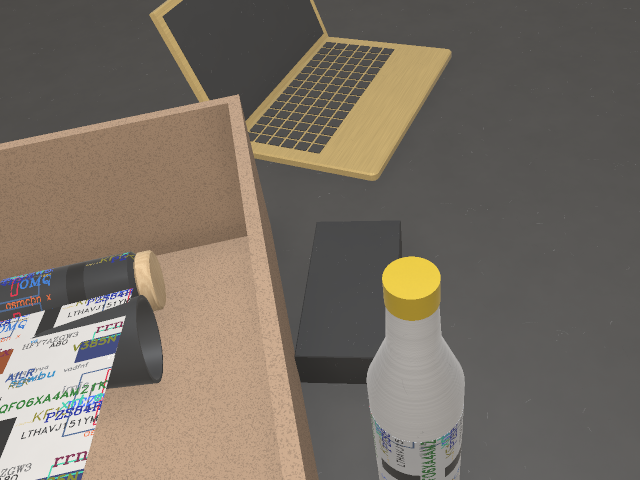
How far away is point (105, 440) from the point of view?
54.8 centimetres

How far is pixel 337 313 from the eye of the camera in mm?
568

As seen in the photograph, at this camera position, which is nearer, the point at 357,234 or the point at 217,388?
the point at 217,388

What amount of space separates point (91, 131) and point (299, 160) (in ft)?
0.879

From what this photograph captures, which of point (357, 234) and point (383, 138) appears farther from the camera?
point (383, 138)

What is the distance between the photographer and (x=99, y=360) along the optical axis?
1.646 feet

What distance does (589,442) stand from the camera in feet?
1.630

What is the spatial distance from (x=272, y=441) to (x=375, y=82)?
540mm

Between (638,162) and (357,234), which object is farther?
(638,162)

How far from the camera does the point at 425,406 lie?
370mm

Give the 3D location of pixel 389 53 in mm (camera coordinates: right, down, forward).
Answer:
(102, -273, 941)

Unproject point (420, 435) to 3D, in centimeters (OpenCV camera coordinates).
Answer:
(6.0, 11.7, 38.5)

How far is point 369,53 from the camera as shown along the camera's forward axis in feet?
3.112

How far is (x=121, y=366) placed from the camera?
53.5cm

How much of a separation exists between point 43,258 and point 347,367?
355mm

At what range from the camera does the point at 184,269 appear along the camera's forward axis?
2.247 feet

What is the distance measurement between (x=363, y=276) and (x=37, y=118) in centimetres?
62.5
